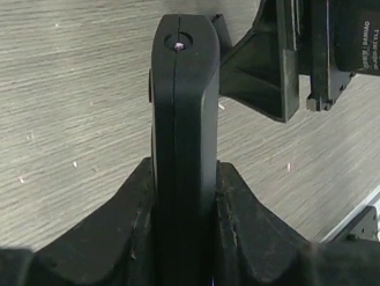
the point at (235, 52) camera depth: 34 centimeters
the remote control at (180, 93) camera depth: 9 centimeters
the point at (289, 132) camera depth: 48 centimeters
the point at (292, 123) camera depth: 48 centimeters
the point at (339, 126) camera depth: 57 centimeters
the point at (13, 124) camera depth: 26 centimeters
